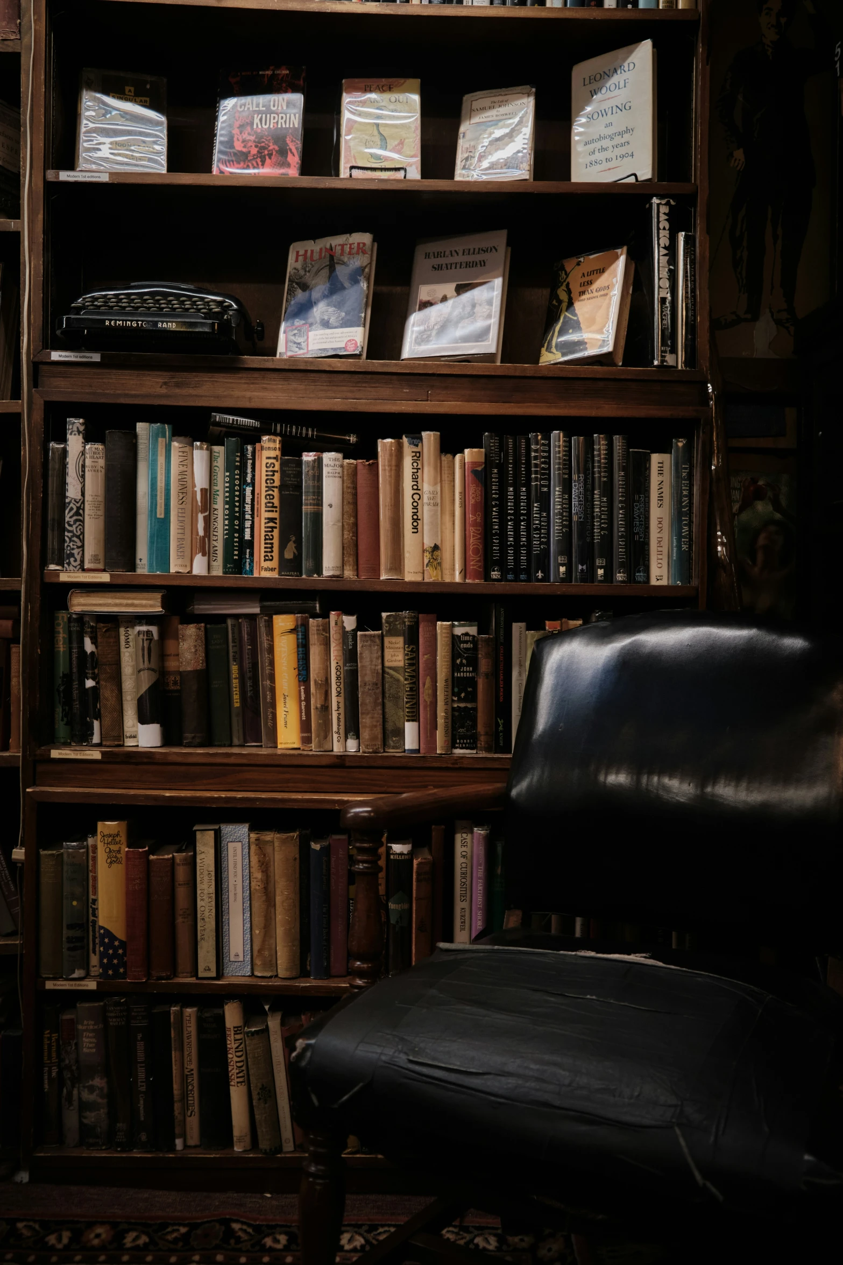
The book near column 614, row 116 has a depth from the camera of 1.6 metres.
Judging from the image, the yellow book cover near column 111, row 897 is about 0.2 metres long.
The real-world length of the red book cover near column 339, row 905 comes to approximately 0.2 metres.
At its longest, the remington rand typewriter near column 161, row 322 measures roughly 0.3 metres.
In the real world, the longest dimension of the white book cover near column 413, row 507 is about 0.2 metres.
